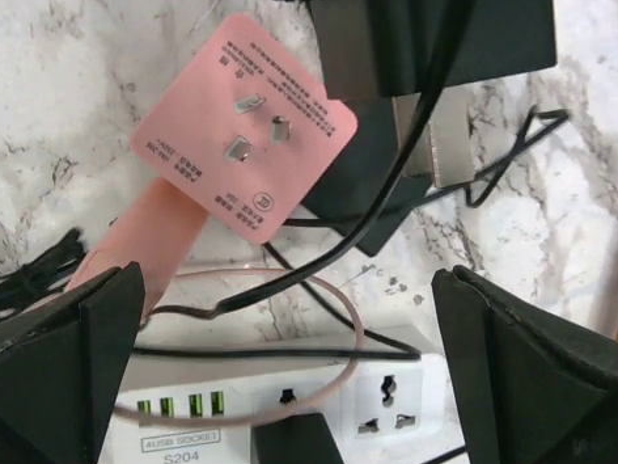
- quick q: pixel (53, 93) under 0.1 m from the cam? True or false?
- false
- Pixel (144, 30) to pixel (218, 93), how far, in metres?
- Best guess: 0.073 m.
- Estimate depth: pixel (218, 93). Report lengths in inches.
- Roughly 6.6 in from the viewpoint.
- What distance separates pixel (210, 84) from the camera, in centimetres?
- Somewhere near 16.6 cm.
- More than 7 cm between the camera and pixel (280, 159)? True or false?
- true
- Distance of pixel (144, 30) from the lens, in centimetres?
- Maybe 21.4 cm.
